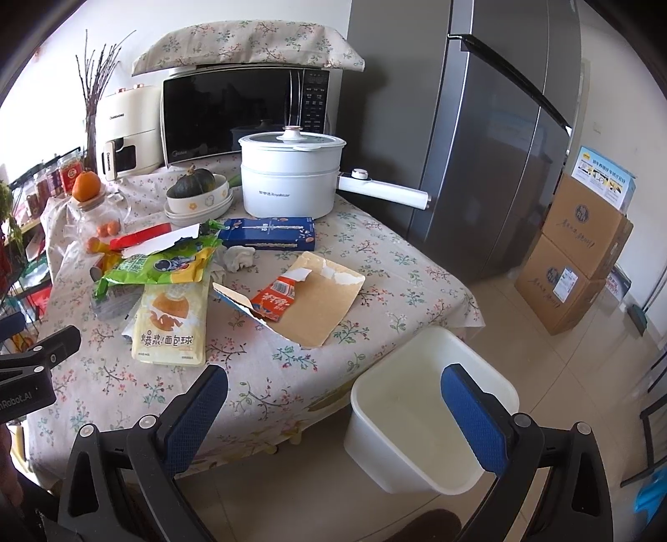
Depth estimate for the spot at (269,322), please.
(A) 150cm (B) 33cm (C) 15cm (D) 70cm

B

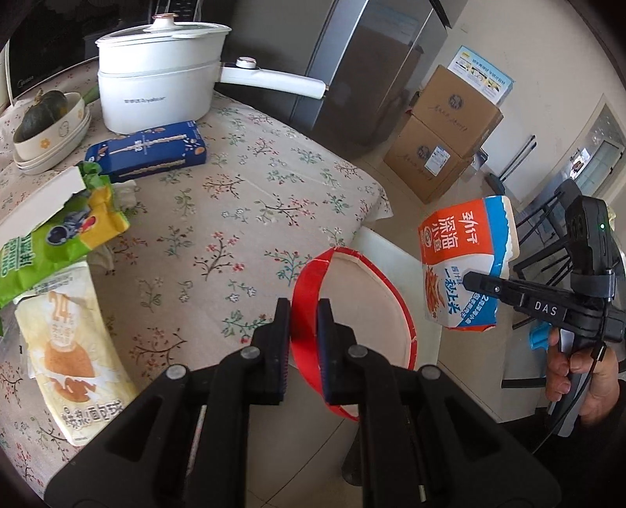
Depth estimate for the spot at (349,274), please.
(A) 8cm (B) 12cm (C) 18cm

C

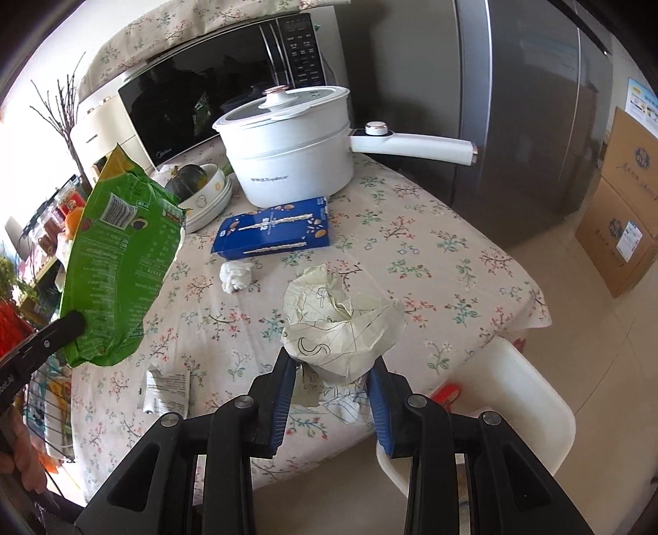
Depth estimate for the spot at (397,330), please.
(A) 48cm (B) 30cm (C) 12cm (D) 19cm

C

